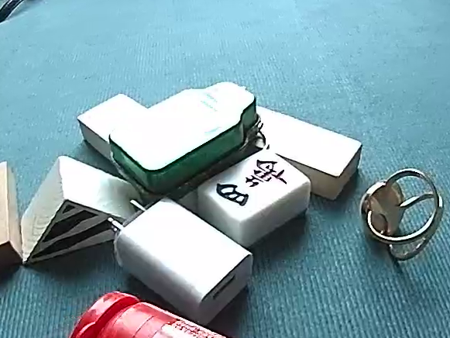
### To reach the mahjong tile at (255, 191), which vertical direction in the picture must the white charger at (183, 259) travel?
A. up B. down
A.

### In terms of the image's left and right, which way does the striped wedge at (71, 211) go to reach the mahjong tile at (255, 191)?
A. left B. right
B.

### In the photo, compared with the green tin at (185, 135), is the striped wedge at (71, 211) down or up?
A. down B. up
A.

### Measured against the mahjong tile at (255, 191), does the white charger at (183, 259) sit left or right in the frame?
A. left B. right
A.

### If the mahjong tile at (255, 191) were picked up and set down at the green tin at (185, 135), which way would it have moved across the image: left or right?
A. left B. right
A.

